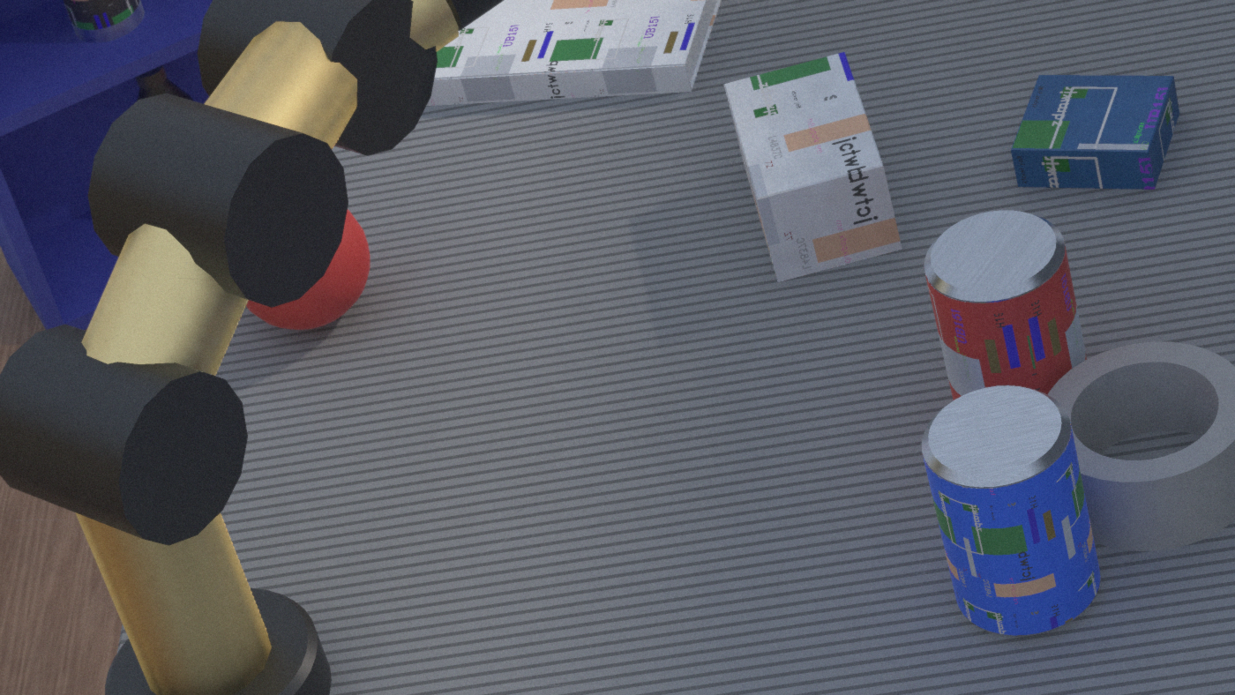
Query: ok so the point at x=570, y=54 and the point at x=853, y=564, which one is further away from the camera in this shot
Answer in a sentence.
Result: The farther one is the point at x=570, y=54.
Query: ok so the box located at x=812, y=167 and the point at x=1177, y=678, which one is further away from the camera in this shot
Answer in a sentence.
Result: The farther one is the box located at x=812, y=167.
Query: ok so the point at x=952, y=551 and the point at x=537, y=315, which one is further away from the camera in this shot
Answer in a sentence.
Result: The farther one is the point at x=537, y=315.
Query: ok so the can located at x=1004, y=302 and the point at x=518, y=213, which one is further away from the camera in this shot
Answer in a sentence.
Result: The farther one is the point at x=518, y=213.
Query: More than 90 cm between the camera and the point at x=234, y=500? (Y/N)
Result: Y.
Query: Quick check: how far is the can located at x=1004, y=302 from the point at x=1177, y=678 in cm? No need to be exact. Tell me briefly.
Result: Approximately 22 cm.
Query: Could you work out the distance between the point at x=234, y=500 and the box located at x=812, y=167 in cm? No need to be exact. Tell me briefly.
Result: About 38 cm, straight-line.
